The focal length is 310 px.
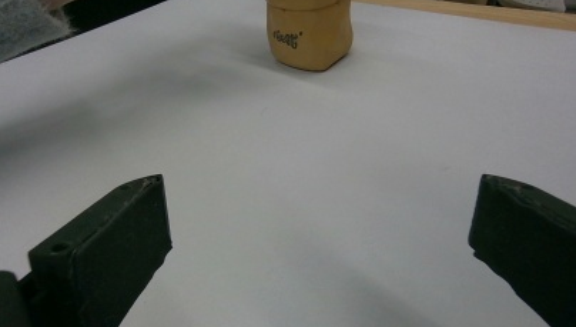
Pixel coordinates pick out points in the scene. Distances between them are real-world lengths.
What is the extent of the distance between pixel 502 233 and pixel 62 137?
1.118ft

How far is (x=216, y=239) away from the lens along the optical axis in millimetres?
178

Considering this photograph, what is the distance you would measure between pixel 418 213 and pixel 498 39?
0.746ft

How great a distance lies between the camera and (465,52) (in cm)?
28.2

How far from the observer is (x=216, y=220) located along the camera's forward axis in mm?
188

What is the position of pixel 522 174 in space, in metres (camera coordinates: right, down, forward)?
(0.134, 0.006, 0.174)

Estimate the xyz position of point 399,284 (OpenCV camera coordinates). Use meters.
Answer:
(0.052, 0.056, 0.142)

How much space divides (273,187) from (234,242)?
1.70 inches

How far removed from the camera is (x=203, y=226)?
18.6cm

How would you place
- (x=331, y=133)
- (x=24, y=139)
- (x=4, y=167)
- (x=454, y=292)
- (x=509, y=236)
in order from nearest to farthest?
(x=509, y=236) → (x=454, y=292) → (x=331, y=133) → (x=4, y=167) → (x=24, y=139)

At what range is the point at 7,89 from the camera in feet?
1.288

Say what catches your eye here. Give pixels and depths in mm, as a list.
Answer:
- cup [308, 29]: 270 mm

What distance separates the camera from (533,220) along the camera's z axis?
0.069 meters

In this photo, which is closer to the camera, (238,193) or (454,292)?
(454,292)

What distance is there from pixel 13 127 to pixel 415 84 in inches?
15.44

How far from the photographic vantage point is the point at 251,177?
8.25 inches

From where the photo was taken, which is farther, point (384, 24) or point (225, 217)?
point (384, 24)

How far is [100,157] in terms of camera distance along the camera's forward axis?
0.254m
